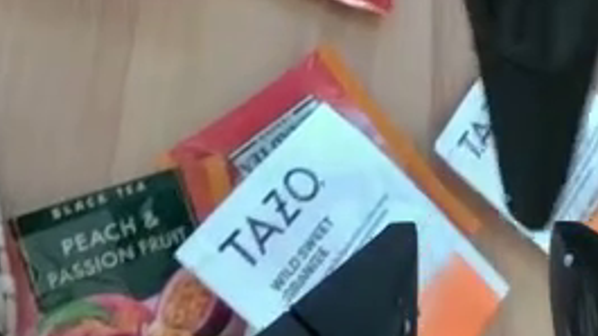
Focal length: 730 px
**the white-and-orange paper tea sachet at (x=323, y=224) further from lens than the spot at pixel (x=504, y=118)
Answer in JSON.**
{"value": true}

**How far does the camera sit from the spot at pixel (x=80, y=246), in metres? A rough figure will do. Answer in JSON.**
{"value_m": 0.19}

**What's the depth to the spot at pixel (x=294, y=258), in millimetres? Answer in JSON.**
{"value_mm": 197}

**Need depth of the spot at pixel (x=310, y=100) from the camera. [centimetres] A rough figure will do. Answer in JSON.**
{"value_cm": 22}

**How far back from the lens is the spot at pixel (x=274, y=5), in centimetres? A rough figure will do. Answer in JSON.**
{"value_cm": 23}

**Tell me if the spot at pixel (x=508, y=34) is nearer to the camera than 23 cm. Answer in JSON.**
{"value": true}

